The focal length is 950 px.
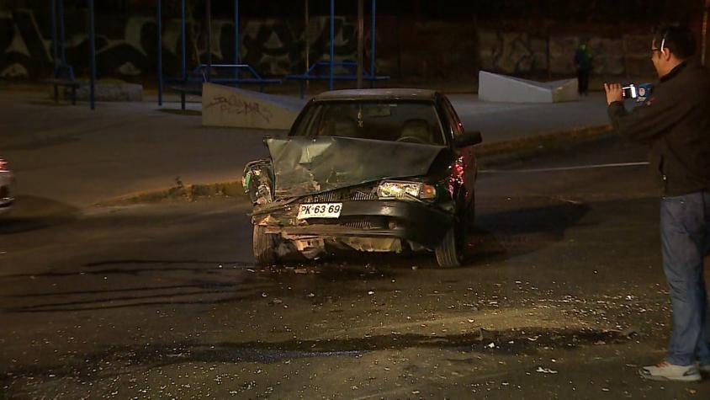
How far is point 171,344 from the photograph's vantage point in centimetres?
627

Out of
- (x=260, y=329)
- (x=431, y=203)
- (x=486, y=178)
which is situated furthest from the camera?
(x=486, y=178)

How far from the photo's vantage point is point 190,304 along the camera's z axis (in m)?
7.31

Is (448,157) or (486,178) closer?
(448,157)

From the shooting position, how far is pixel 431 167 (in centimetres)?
808

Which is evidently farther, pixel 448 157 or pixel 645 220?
pixel 645 220

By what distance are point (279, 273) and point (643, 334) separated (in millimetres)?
3302

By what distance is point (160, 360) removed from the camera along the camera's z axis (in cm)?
591

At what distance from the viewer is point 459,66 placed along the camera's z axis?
41562mm

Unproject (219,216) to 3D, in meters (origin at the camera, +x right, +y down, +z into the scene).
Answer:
(-1.63, 0.20, 11.47)

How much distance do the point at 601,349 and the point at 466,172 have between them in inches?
130

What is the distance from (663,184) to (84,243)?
652cm

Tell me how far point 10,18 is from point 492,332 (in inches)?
1394

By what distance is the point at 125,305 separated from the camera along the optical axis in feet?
24.0

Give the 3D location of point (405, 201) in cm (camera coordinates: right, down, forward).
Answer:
(42, 1, 790)

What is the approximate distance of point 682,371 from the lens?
208 inches

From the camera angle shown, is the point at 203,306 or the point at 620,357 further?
the point at 203,306

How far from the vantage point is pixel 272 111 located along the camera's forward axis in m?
19.5

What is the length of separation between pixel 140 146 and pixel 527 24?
95.6 feet

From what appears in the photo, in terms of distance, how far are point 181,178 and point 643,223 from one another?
6.43 meters

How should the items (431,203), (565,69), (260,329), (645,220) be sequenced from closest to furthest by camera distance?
(260,329) < (431,203) < (645,220) < (565,69)

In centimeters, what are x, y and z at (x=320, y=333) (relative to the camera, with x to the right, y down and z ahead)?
(-24, 91, 648)

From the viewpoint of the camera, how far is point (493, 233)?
33.4ft
